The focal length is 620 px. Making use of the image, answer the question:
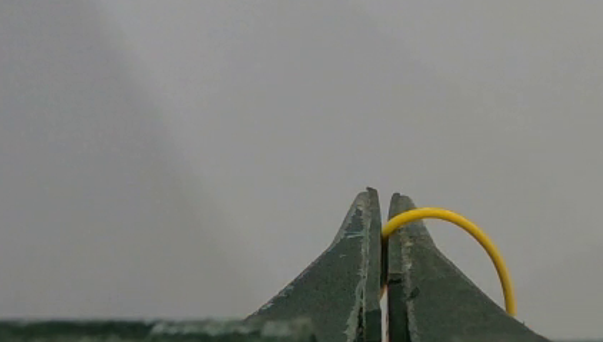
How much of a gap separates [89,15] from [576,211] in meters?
0.405

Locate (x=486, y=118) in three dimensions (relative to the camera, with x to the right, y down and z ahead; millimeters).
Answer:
(147, -42, 475)

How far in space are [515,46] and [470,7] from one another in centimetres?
4.8

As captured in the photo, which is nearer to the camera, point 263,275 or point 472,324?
point 472,324

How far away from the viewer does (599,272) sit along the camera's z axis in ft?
1.678

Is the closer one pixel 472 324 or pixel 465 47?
pixel 472 324

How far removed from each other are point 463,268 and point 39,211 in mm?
324

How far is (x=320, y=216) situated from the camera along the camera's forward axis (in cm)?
48.4

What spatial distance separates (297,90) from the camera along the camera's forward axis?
0.461 m

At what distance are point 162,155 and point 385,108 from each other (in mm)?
167

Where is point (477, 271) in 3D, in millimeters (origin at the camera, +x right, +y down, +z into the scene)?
(148, 83, 504)

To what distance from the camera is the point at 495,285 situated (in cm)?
50.7

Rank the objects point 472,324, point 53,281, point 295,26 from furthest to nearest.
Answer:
point 53,281 → point 295,26 → point 472,324

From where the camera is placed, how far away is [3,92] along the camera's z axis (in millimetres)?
449

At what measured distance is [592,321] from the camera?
52.2 centimetres

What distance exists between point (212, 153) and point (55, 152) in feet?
0.350

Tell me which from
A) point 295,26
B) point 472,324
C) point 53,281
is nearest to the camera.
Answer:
point 472,324

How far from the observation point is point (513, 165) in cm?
48.4

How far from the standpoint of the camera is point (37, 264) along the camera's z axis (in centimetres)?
47.8

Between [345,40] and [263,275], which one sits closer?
[345,40]

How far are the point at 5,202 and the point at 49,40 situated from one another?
0.118m

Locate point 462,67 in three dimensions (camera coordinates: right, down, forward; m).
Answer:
(0.125, -0.080, 0.465)

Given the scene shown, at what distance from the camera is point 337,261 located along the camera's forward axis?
101 millimetres
